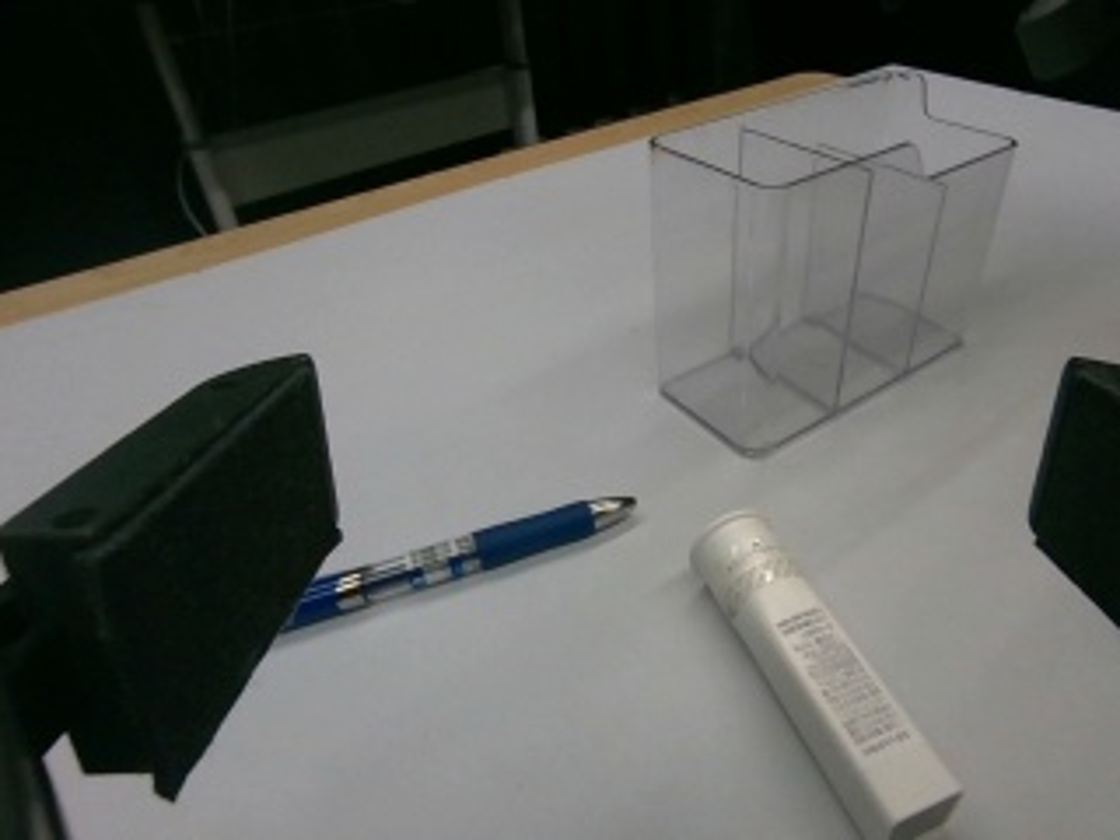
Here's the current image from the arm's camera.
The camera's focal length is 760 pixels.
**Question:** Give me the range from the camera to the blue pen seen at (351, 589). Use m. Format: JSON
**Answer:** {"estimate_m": 0.231}

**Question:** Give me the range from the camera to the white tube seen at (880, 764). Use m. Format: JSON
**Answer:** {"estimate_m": 0.168}

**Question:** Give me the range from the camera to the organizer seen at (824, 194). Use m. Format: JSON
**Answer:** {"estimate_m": 0.225}

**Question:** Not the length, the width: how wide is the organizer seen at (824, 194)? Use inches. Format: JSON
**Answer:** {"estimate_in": 5.3}

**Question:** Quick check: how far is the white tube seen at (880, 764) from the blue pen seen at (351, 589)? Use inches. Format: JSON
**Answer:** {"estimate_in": 6.1}

